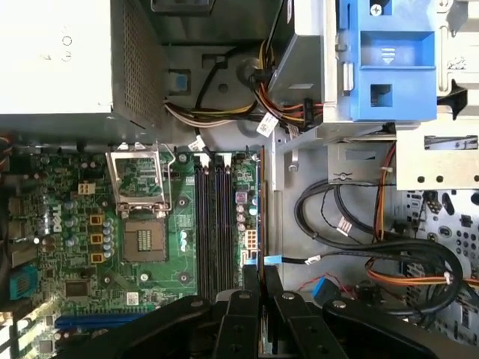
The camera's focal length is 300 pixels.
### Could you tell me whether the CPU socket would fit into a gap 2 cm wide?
Nope

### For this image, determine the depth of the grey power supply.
Around 14.4 cm

